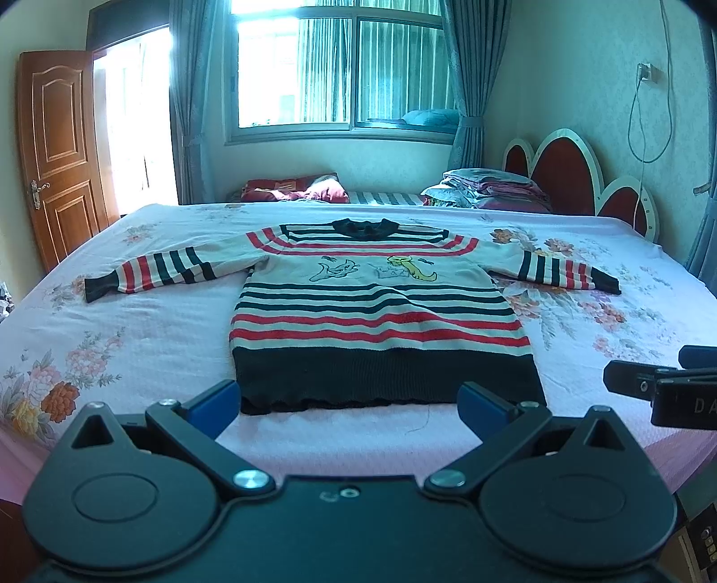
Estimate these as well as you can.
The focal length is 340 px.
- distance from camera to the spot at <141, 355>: 0.39m
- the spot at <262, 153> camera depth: 2.08m
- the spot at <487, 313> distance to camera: 0.50m
